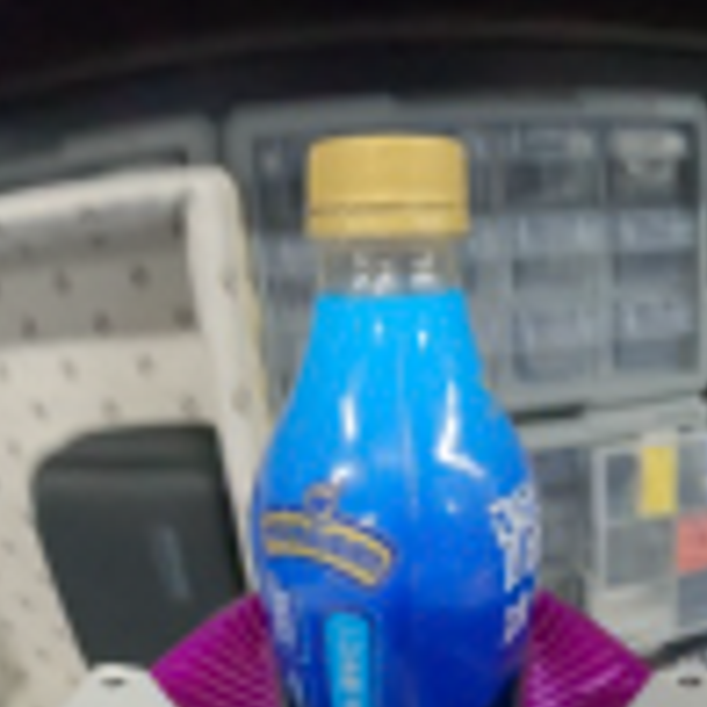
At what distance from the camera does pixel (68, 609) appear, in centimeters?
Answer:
28.5 cm
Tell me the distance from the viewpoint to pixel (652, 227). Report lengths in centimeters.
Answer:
33.2 cm
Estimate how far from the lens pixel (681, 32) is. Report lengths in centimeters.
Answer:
40.0 cm
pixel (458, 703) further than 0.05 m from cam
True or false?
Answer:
True
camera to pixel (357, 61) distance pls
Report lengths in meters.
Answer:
0.451 m
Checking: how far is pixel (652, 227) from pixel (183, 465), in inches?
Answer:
11.2 in
